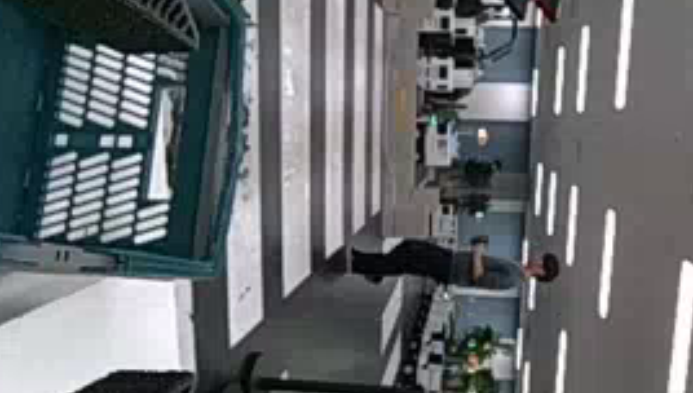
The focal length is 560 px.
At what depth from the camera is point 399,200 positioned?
7.095m

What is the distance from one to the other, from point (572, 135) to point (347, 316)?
5273 mm

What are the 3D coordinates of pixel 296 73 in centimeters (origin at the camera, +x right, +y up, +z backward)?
(-28.9, 73.4, -343.5)

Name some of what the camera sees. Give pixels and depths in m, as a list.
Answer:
- crate (221, 148): 0.434 m

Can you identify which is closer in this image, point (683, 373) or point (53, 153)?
point (53, 153)

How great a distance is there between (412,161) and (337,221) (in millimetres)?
3257

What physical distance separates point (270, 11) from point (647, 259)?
3.907 metres

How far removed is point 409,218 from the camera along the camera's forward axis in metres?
6.871

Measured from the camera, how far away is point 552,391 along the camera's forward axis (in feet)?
28.961

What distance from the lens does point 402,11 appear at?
655.9 centimetres

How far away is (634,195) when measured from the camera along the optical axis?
524.2 centimetres

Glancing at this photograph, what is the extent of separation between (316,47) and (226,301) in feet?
6.344

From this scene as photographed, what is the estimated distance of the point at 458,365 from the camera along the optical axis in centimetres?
1034.7

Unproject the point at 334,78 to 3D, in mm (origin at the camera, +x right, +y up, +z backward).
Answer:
(-73, 883, -4285)

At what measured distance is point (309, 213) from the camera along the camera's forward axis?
378.3cm

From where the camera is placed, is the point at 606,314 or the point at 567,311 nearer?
the point at 606,314

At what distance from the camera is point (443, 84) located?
8972mm

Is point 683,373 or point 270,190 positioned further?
point 683,373
